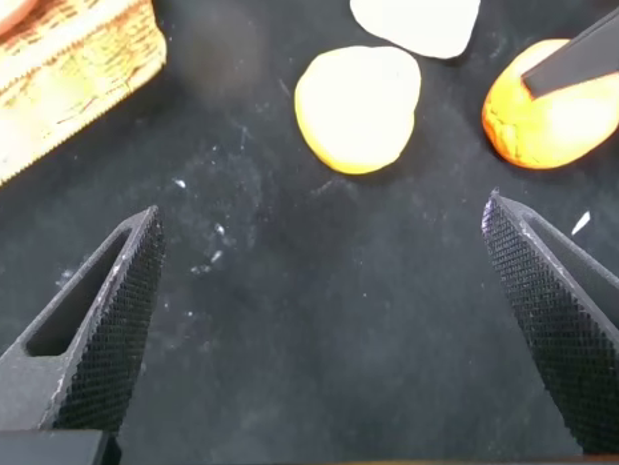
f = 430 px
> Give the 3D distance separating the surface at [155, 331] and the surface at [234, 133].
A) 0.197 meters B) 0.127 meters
B
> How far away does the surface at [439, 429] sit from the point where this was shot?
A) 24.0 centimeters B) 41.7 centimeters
A
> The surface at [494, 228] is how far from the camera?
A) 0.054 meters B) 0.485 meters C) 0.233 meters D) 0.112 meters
D
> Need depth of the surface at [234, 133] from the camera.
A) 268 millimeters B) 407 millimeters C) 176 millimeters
A
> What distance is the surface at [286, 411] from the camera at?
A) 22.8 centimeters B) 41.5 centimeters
A
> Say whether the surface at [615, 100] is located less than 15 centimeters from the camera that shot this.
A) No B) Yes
A
